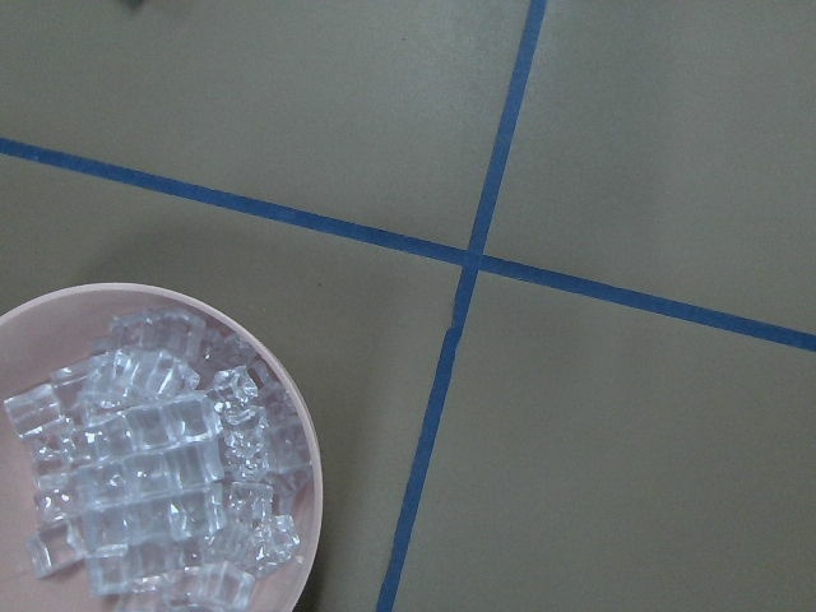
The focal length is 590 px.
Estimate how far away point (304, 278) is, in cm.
37.3
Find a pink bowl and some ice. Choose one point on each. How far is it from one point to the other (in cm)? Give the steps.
Pink bowl: pixel (46, 334), depth ~ 30.7 cm
Ice: pixel (32, 408), depth ~ 32.4 cm
Offset across the image ~ 4.6 cm
Depth offset = 32.4 - 30.7 = 1.7 cm
Distance = sqrt(offset across the image**2 + depth offset**2) = sqrt(4.6**2 + 1.7**2) = 4.9 cm
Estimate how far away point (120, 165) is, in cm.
38.0
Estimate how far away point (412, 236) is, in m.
0.371
